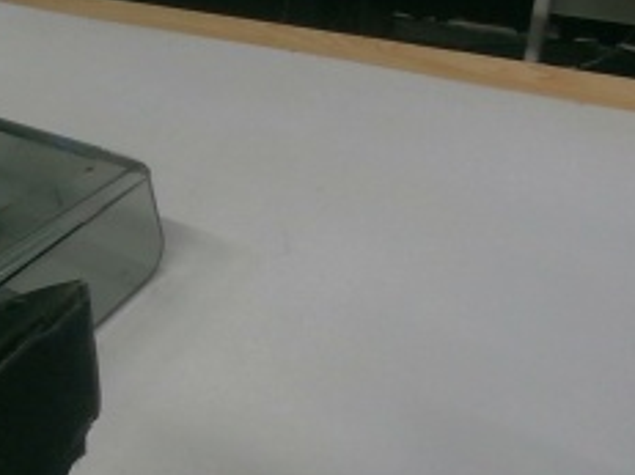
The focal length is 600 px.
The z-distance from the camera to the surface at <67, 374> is 7.6 cm.
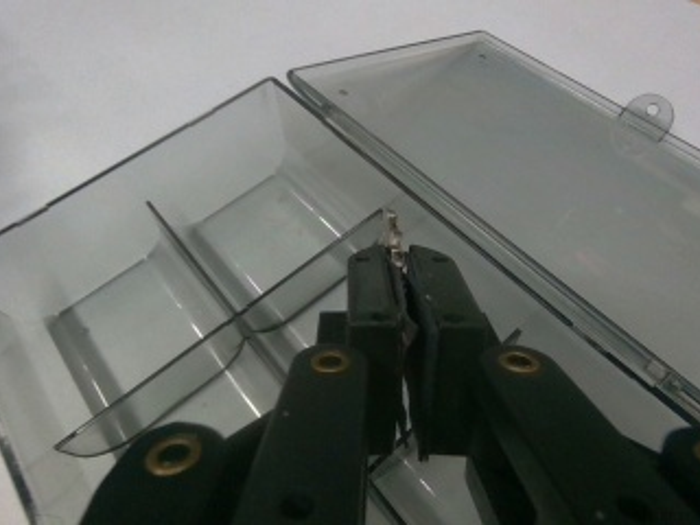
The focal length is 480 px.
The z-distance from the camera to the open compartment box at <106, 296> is 18.0 cm.
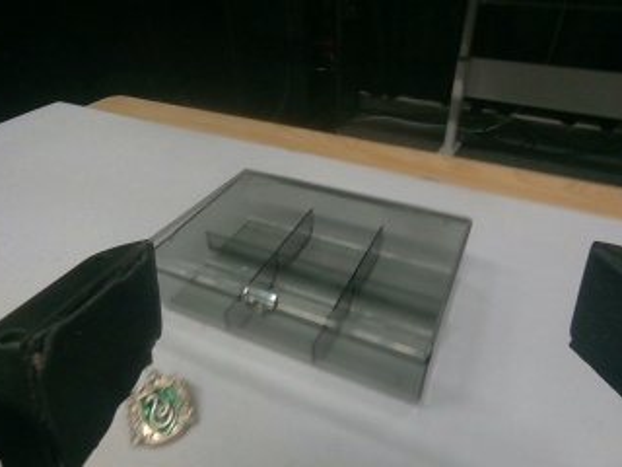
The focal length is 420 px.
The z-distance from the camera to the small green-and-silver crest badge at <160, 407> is 22.6 cm.
